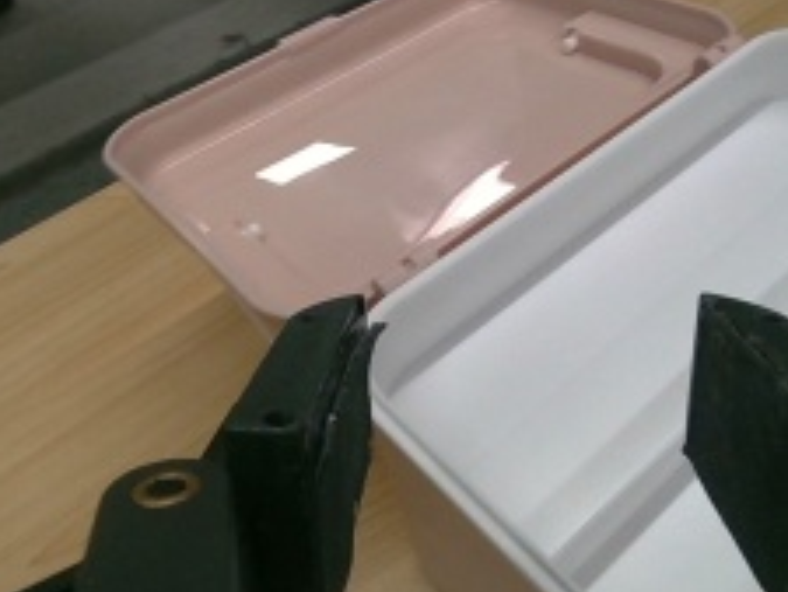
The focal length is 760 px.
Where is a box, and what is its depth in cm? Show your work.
Location: (323, 166)
Edge pixels: (191, 241), (662, 0)
Span in pixels = sqrt((662 - 191)**2 + (241 - 0)**2) = 529 px
Actual span ~ 21.7 cm
Depth = focal length * actual span / span in pixels = 760 * 21.7 / 529 = 31.2 cm
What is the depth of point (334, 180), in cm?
29.6
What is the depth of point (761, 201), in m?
0.251
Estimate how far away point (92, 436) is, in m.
0.331
